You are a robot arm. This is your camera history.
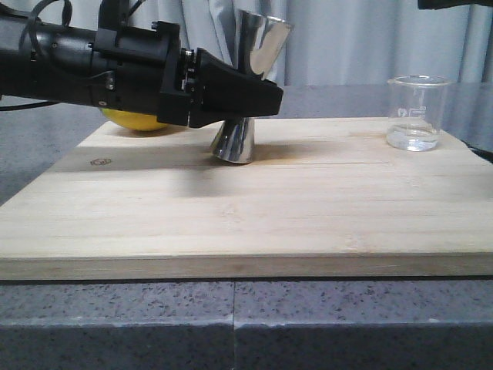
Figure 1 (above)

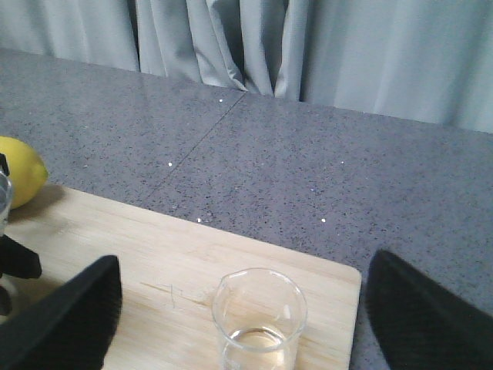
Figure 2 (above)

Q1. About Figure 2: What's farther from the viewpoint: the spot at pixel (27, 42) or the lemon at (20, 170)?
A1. the spot at pixel (27, 42)

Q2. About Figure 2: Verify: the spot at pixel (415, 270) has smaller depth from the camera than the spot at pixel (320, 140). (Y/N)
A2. Y

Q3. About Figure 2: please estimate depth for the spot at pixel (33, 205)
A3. about 34.3 centimetres

